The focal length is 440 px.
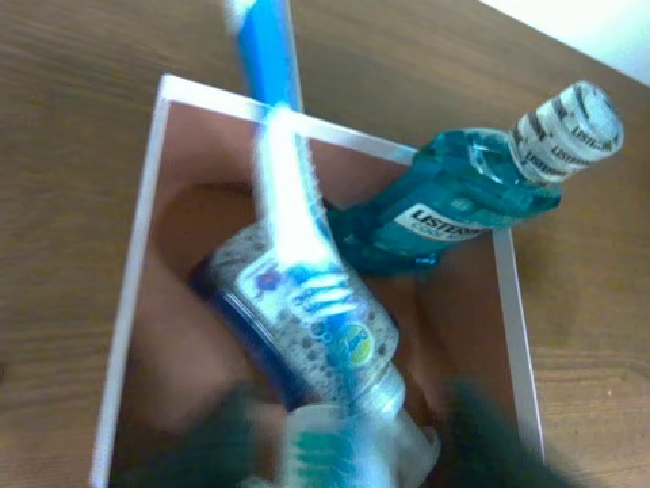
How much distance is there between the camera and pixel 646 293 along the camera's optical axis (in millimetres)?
456

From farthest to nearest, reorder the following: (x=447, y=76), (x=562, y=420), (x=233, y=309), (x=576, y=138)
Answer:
(x=447, y=76), (x=562, y=420), (x=233, y=309), (x=576, y=138)

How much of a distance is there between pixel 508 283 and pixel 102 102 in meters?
0.26

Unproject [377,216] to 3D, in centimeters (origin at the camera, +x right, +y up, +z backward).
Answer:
(3.0, 1.6, -24.8)

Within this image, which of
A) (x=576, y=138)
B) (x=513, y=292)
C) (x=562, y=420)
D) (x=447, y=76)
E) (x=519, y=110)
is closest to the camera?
(x=576, y=138)

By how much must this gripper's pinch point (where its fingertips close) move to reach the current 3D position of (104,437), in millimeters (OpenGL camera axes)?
(-75, -27, -48)

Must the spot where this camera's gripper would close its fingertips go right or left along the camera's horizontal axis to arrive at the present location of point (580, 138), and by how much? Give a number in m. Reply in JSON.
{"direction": "right", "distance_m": 0.091}

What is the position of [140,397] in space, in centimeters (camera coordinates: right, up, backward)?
(-9.2, -7.7, -22.4)

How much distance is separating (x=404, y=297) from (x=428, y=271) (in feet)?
0.09

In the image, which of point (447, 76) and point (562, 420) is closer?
point (562, 420)

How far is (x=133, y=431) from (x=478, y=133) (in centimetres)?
21.5

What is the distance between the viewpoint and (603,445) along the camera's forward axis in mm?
354

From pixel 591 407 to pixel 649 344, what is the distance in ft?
0.42

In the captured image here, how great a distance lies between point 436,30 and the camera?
0.44 meters

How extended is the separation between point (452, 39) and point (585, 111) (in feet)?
1.08

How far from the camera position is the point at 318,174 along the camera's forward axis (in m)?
0.25

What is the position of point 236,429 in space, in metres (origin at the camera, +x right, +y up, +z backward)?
(-0.014, -0.030, -0.072)

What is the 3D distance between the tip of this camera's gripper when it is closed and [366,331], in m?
0.14

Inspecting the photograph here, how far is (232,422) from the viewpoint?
7.4 cm

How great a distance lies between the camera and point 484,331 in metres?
0.25

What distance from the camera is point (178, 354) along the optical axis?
238mm

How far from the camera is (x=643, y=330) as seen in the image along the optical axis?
431 millimetres

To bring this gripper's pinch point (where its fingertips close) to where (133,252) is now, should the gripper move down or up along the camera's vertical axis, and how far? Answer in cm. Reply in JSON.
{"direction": "up", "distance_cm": 3.1}

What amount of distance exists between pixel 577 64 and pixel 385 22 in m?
0.31

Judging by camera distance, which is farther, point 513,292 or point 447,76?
point 447,76

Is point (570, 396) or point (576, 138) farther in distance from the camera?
point (570, 396)

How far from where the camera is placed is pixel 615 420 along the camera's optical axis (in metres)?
0.37
